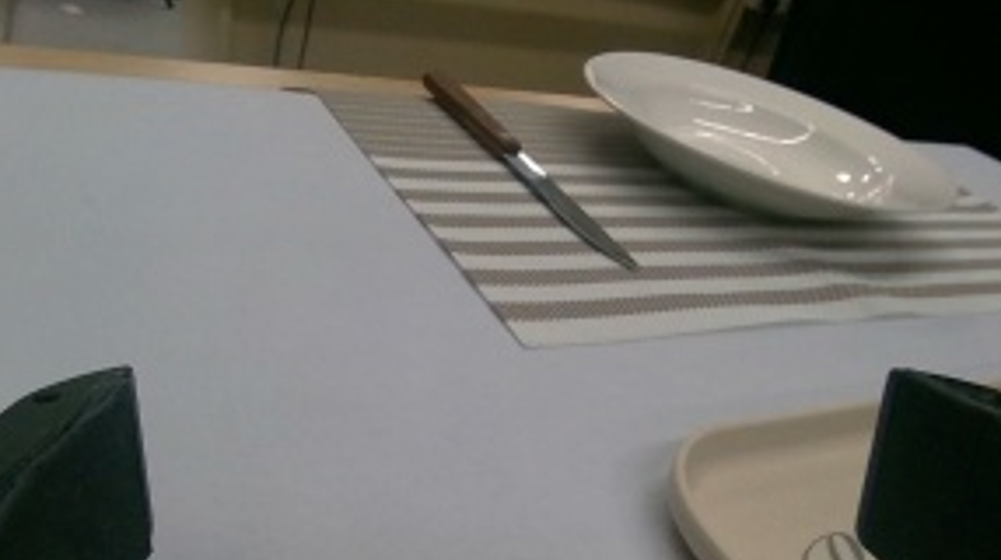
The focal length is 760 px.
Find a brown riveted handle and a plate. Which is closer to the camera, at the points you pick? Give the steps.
Brown riveted handle: pixel (453, 96), depth ≈ 43.0 cm
Plate: pixel (754, 141), depth ≈ 48.4 cm
Compare the depths: 43.0 < 48.4
Closer: brown riveted handle
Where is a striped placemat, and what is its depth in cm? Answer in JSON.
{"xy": [740, 271], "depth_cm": 34.6}
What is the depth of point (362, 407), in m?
0.21
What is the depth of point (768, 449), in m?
0.23
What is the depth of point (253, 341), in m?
0.23
